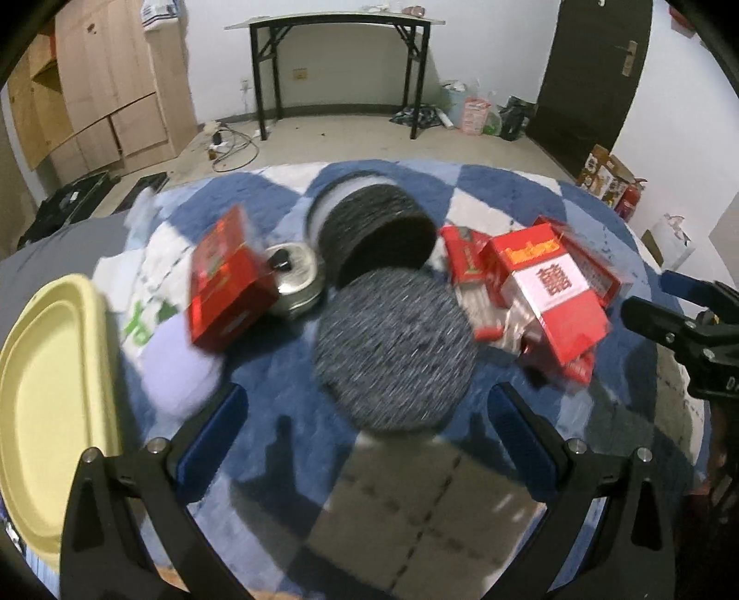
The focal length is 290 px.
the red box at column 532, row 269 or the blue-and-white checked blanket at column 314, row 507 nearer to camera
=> blue-and-white checked blanket
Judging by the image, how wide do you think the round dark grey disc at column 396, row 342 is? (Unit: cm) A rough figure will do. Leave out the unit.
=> 6
